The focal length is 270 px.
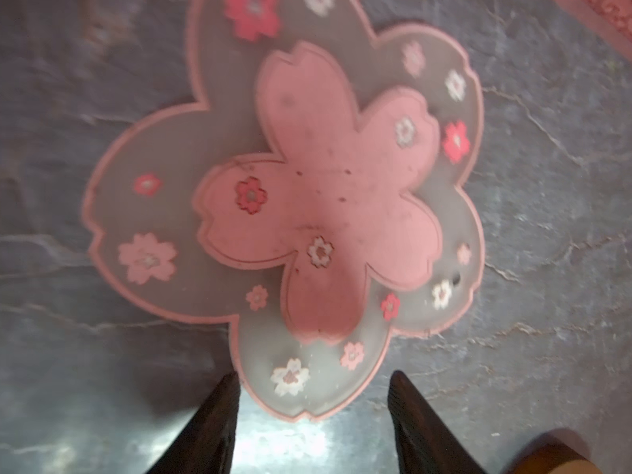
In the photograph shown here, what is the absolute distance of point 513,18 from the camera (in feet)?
0.402

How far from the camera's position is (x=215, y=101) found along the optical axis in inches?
3.37

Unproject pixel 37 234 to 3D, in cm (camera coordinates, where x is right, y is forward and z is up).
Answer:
(-7.8, 7.4, 0.1)

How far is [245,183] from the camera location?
91 mm

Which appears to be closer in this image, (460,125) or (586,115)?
(460,125)

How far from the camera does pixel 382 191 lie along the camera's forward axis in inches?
4.28

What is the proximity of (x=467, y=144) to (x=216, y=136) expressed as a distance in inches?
4.22

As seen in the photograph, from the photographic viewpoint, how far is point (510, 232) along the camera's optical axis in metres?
0.137

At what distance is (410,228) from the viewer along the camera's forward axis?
11.6 centimetres

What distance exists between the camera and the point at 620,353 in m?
0.185

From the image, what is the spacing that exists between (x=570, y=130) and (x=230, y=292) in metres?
0.188

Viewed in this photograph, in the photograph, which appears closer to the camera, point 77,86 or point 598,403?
point 77,86

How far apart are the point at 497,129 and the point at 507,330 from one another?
9.7 centimetres

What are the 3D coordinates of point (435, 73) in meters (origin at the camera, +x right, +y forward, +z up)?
(0.050, 0.112, 0.065)

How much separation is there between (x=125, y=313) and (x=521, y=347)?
0.190m

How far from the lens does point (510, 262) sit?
0.455 ft

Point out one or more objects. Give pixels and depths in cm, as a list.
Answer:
- pink flower coaster [315, 196]: 10.0 cm
